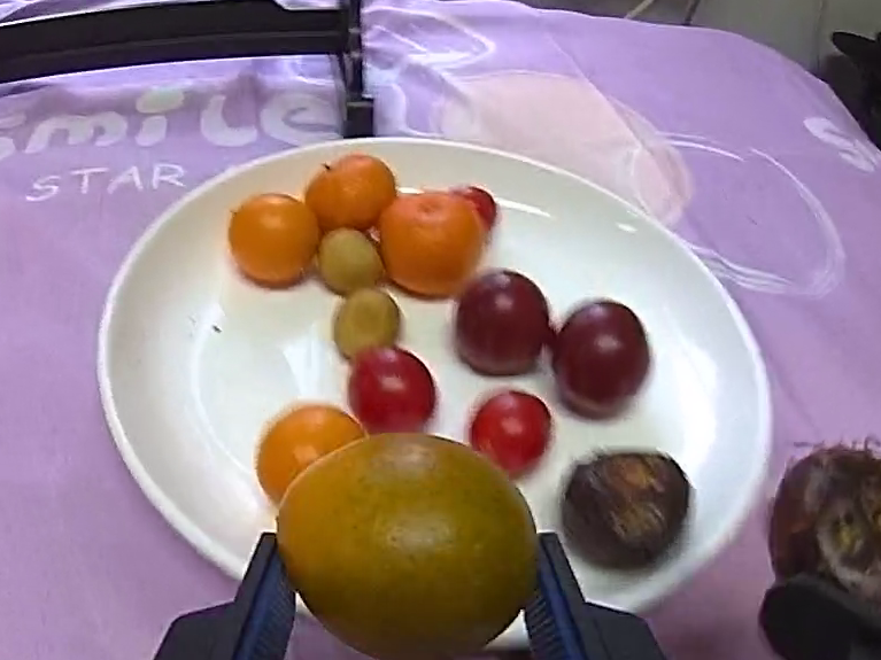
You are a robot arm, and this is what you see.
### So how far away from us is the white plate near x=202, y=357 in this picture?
The white plate near x=202, y=357 sits about 26.9 cm away.

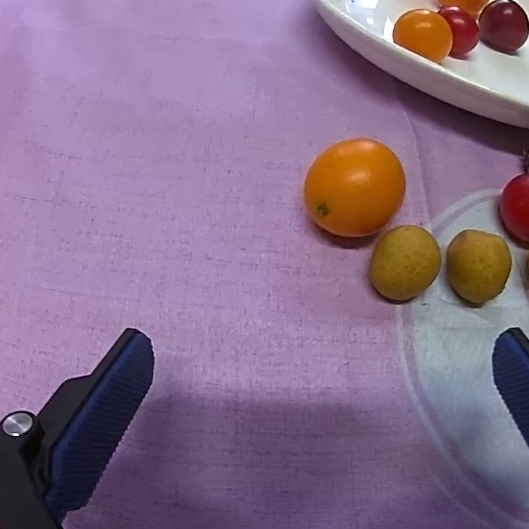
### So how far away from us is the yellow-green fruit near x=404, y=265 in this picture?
The yellow-green fruit near x=404, y=265 sits about 14.7 cm away.

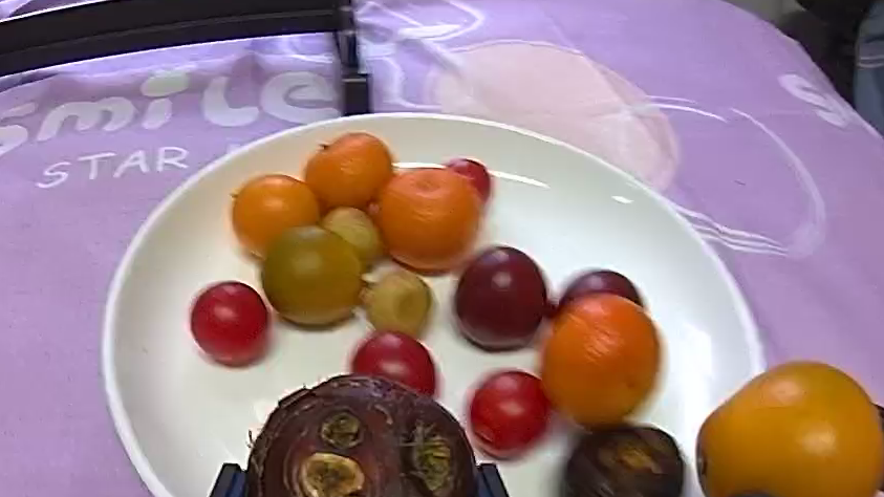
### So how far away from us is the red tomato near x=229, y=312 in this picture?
The red tomato near x=229, y=312 sits about 23.3 cm away.

